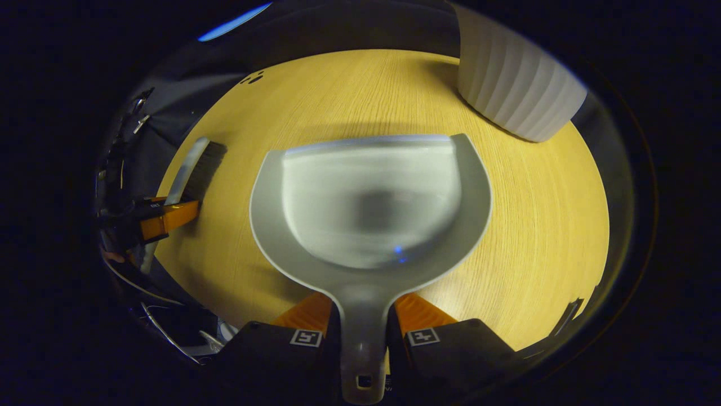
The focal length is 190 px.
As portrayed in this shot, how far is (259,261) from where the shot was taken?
16.8cm

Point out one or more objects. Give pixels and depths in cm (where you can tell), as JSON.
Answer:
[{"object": "dustpan", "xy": [372, 209], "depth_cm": 16.1}, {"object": "ribbed bin", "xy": [519, 95]}]

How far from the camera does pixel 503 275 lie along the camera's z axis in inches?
4.82

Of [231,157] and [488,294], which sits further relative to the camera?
[231,157]

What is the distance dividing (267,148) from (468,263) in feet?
0.909

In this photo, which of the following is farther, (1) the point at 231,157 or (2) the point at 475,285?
(1) the point at 231,157

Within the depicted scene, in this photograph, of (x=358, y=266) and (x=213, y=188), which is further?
(x=213, y=188)

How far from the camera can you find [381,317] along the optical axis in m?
0.093

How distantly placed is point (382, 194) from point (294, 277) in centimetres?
10.9

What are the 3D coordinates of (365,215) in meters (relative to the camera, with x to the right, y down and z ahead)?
(0.004, 0.008, 0.161)

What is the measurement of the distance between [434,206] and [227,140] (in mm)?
342

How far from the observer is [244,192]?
19.6cm

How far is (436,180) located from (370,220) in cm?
7.5

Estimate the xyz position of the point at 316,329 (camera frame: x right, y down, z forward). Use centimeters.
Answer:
(-2.4, 7.6, 7.5)

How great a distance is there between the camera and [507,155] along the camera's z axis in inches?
6.00

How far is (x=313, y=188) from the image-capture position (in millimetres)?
174

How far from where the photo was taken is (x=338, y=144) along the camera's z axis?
0.544ft

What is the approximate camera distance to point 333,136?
0.635ft
